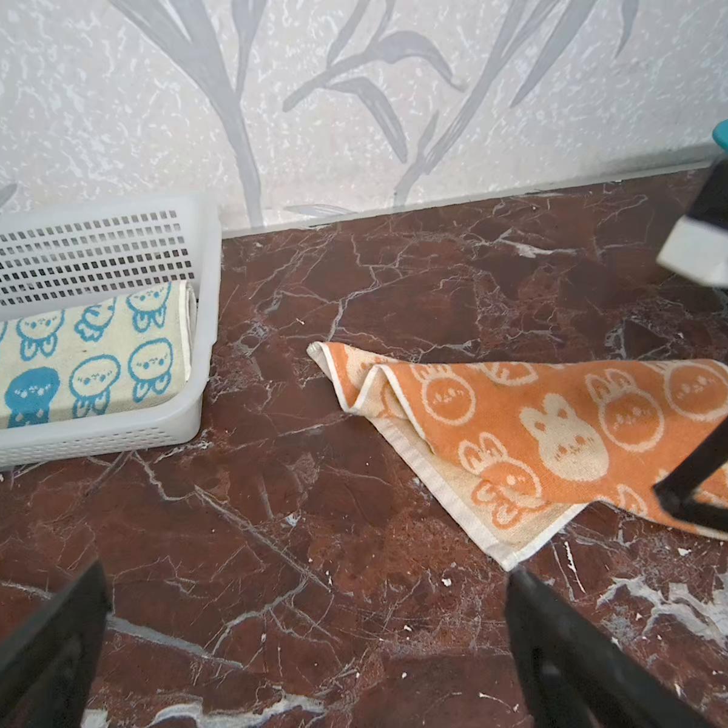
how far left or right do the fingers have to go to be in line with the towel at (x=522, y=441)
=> Right 182 millimeters
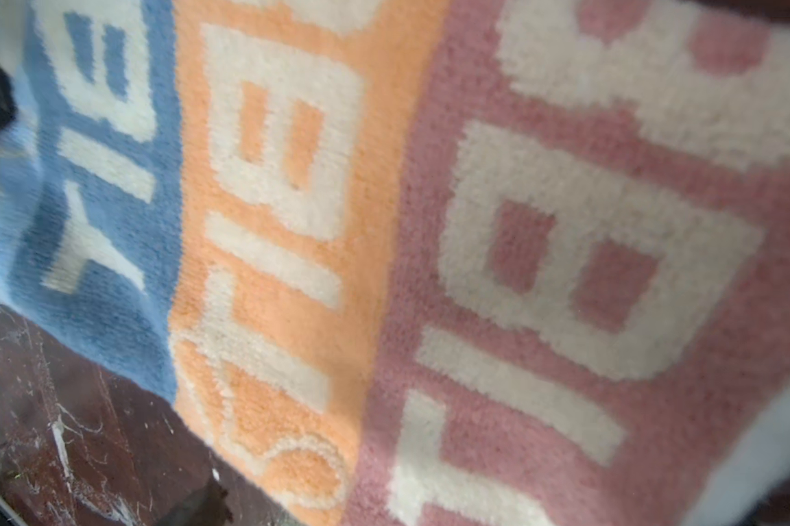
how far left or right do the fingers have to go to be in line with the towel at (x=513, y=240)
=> Right 13 millimeters
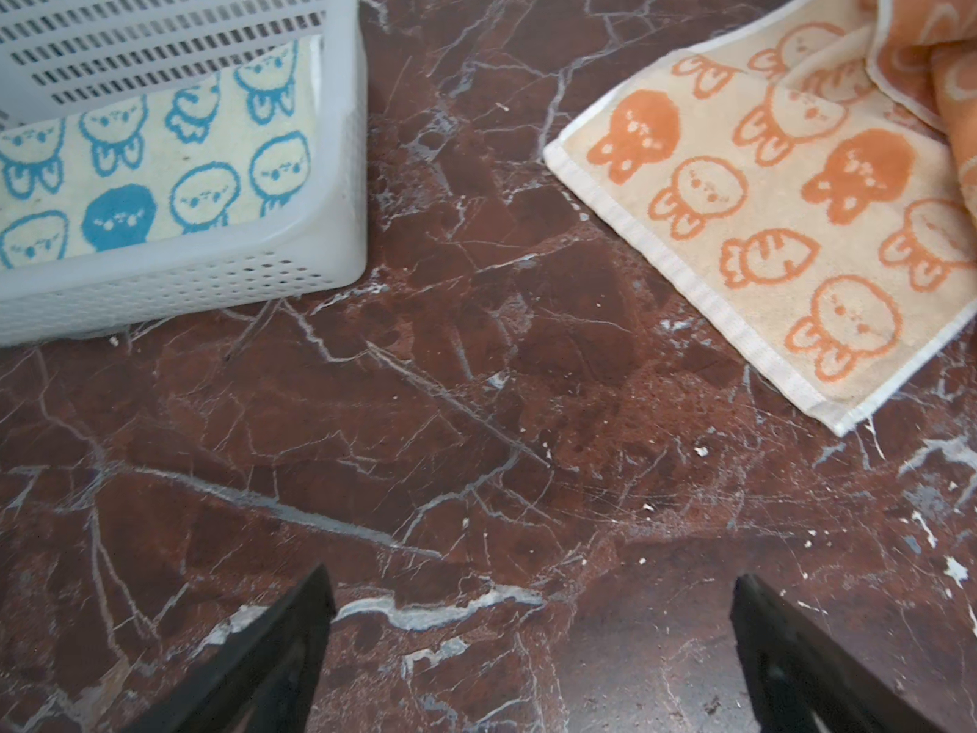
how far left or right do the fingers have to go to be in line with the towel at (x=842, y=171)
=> Right 207 millimeters
